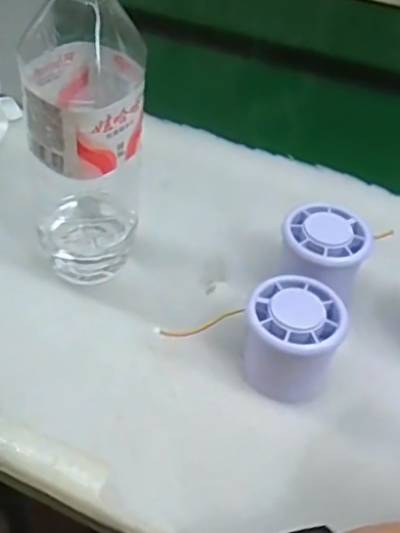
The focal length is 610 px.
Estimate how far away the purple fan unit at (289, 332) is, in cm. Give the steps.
Edge pixels: (295, 275), (295, 403)
Physical span ≈ 7.7 cm
Span in the image = 403 - 275 = 128 px
Depth = focal length · physical span / span in the image = 610 · 7.7 / 128 = 36.7 cm
